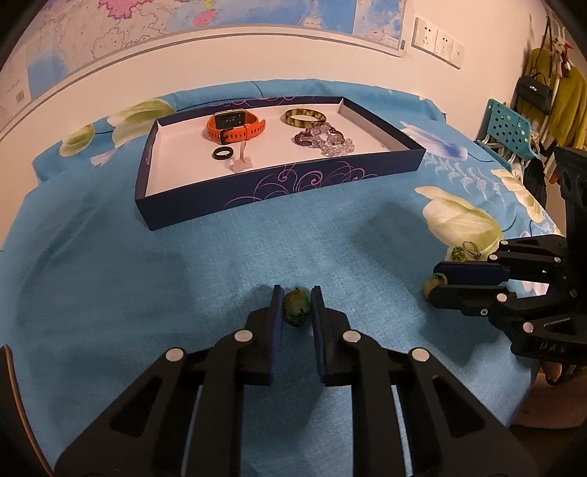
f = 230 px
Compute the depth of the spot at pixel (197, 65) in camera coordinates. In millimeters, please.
approx. 262mm
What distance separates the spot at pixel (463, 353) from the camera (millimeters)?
approx. 105mm
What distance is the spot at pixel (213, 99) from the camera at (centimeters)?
approx. 30.1cm
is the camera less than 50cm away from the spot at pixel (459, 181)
yep
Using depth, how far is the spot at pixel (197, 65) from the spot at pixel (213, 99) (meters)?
approx. 0.072m
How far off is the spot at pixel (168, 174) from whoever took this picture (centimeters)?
approx. 19.3cm
